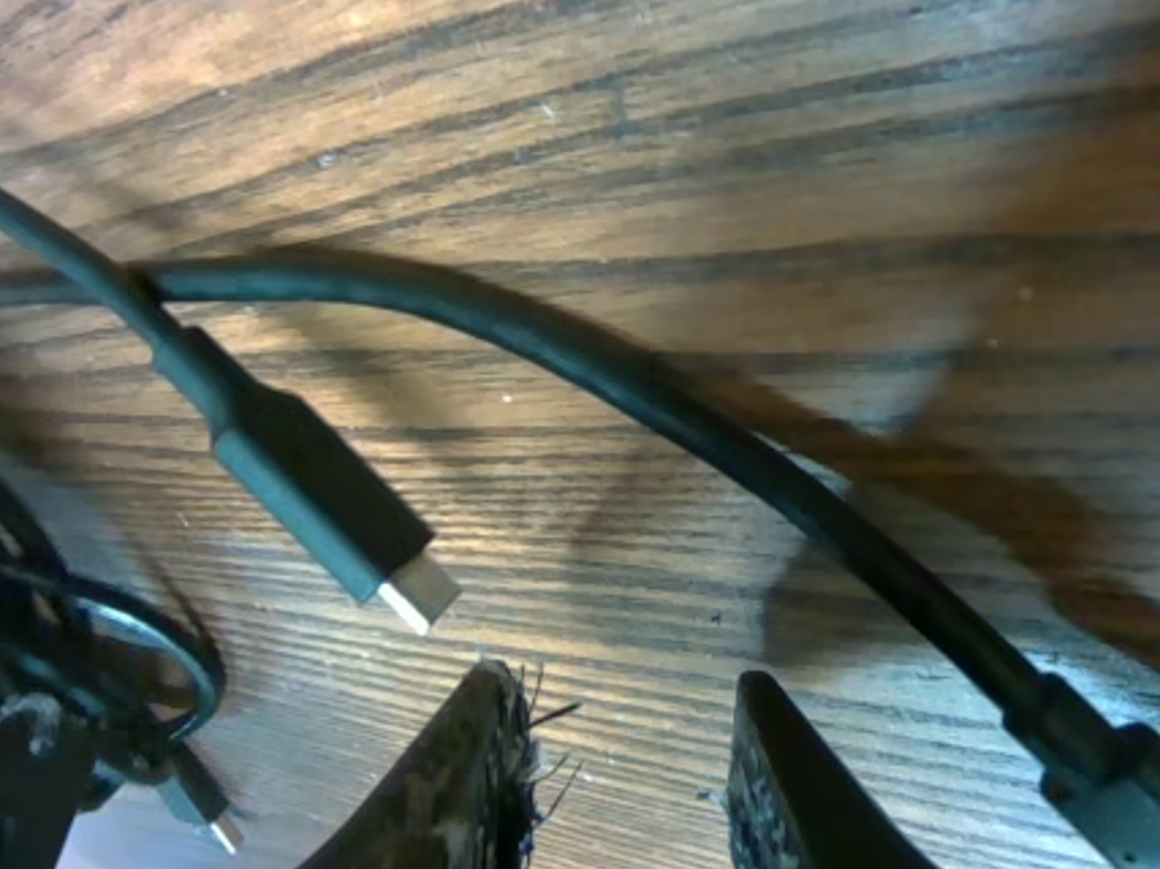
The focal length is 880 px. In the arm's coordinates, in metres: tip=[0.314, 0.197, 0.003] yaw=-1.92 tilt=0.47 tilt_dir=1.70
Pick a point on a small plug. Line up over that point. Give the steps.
Small plug: pixel (194, 797)
Where the gripper would land: (684, 629)
Error right in the image ≈ -0.128 m
Error up in the image ≈ -0.133 m
Image right, in the arm's axes = (cos(yaw), sin(yaw)) = (cos(-1.92), sin(-1.92)) = (-0.342, -0.940)
Image up, in the arm's axes = (-sin(yaw), cos(yaw)) = (0.940, -0.342)
Move = error right × image right + error up × image up = -0.128 × (-0.342, -0.940) + (-0.133) × (0.940, -0.342) = (-0.081, 0.166) m
Target = tip + move = (0.314, 0.197) + (-0.081, 0.166) = (0.233, 0.363) m
Distance to move = √((-0.081)² + 0.166²) = 0.185 m
Lined up before moving (within 0.02 m)? 0.185 ≥ 0.02, so no
